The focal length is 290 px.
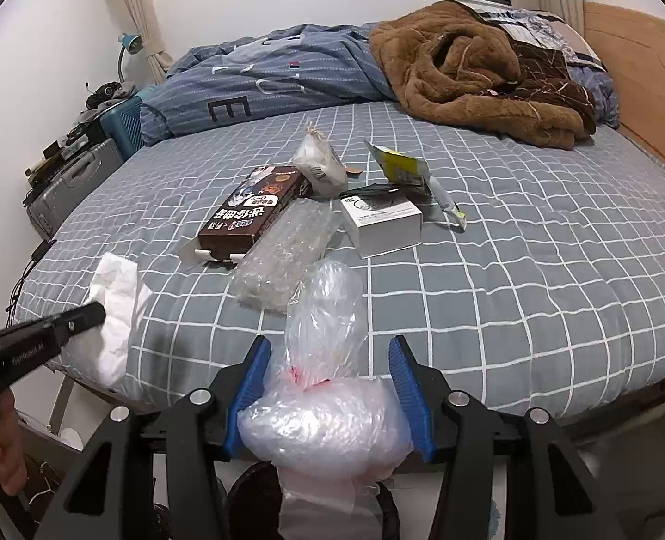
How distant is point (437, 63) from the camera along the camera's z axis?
0.593m

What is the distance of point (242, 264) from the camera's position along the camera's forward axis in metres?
0.251

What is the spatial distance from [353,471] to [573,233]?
396mm

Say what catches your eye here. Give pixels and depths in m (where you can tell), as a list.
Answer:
- clear plastic bag [326, 416]
- brown box [252, 213]: 0.308 m

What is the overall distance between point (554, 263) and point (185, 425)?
1.167 ft

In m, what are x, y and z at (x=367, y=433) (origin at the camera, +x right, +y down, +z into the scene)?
(0.011, 0.051, 0.078)

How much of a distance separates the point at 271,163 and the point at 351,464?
0.539 meters

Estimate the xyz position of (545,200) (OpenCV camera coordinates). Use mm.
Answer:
(319, -105, 331)

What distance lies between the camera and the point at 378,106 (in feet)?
2.498

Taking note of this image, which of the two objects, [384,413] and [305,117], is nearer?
[384,413]

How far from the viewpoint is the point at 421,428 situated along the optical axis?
0.069 meters

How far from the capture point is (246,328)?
247 mm

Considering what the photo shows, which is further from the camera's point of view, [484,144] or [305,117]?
[305,117]

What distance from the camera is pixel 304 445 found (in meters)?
0.072

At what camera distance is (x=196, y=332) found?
0.829 ft

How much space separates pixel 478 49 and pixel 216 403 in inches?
33.90

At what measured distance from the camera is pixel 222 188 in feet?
1.548

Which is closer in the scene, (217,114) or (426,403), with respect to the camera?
(426,403)
